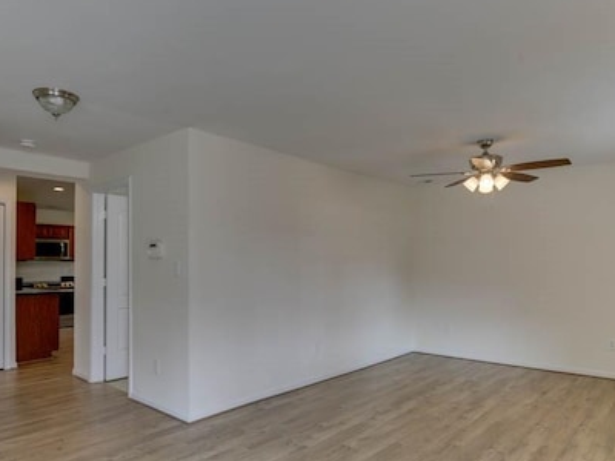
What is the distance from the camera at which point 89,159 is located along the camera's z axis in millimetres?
4847

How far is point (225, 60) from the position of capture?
2.55m

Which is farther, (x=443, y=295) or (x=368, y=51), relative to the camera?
(x=443, y=295)

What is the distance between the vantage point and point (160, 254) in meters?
4.03

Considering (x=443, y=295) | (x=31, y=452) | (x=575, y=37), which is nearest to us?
(x=575, y=37)

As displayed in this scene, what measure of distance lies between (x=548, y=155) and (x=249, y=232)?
3.24 metres

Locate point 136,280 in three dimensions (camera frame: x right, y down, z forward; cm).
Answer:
(-166, 49, 430)

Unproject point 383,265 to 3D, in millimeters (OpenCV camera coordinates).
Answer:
(1008, 479, 6239)

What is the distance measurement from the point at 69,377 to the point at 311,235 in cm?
328

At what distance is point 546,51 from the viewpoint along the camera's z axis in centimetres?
257

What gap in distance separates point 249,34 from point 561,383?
197 inches

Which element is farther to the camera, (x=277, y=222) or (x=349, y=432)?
(x=277, y=222)

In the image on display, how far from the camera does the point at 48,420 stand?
3.66 meters

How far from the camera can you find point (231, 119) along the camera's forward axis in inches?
141

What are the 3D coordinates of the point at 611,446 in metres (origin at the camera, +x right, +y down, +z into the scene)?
(2.23, 1.60, 3.44)

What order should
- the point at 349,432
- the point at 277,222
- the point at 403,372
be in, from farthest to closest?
the point at 403,372 > the point at 277,222 > the point at 349,432

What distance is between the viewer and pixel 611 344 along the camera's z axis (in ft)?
17.7

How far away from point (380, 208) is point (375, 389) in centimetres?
244

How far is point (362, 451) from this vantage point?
3243 mm

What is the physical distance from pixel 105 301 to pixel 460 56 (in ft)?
14.2

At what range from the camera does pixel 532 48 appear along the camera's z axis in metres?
2.53

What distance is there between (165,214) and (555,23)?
3.08 meters

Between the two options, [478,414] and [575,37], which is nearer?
[575,37]
